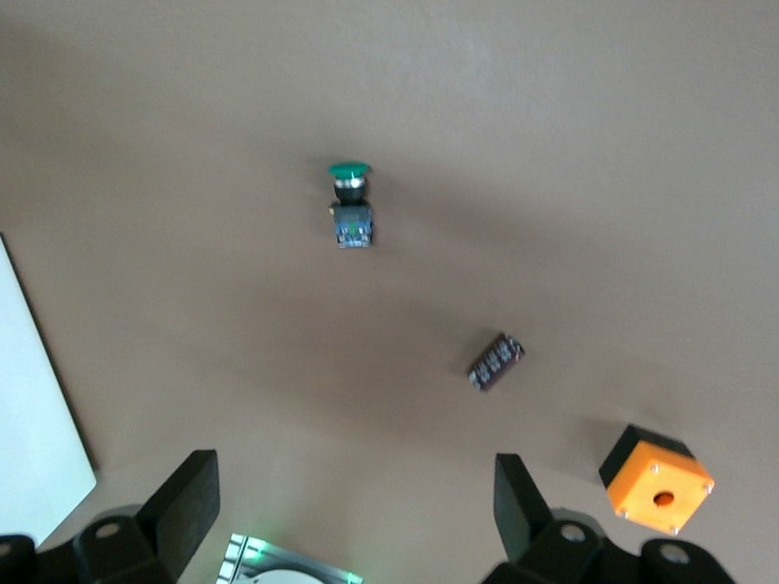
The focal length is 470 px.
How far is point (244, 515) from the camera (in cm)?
64.5
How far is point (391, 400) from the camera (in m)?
0.56
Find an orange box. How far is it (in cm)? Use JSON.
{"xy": [654, 478], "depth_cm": 48.3}
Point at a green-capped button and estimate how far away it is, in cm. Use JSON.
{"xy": [351, 207], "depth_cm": 45.2}
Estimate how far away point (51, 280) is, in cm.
54.4
